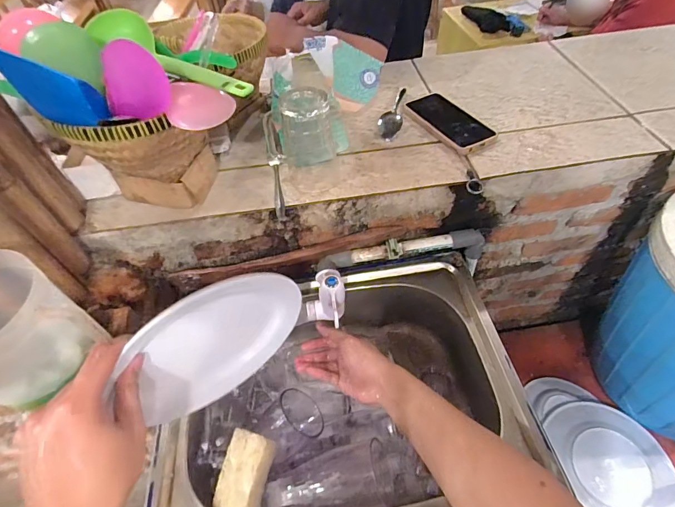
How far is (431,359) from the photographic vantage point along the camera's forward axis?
2.201ft

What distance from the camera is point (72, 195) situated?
1.830ft

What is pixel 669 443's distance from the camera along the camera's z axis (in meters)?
0.74

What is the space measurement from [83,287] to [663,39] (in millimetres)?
1093

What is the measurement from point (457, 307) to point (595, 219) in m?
0.29

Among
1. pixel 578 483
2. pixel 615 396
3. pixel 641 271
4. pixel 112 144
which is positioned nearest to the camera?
pixel 112 144

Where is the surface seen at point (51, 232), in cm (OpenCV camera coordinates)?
(-36.1, -2.6, 50.0)

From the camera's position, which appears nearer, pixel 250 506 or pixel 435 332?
pixel 250 506

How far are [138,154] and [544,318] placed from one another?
0.86m

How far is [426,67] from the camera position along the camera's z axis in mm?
774

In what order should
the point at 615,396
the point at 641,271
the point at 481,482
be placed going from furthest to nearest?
the point at 615,396, the point at 641,271, the point at 481,482

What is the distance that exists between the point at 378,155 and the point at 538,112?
0.29 m

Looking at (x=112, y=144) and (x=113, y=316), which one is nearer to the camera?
(x=112, y=144)

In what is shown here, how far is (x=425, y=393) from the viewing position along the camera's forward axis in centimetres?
49.2

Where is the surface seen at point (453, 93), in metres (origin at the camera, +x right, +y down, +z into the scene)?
(0.209, -0.287, 0.695)

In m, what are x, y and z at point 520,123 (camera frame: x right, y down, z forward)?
(0.305, -0.215, 0.644)

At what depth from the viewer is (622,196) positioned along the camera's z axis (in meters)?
0.63

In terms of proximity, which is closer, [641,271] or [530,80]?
[641,271]

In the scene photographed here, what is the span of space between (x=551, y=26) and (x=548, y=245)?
1.32 m

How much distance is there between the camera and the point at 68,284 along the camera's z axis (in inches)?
20.27

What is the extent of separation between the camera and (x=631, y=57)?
723 millimetres

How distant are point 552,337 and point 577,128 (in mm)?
489

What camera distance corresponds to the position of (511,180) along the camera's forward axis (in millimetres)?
579
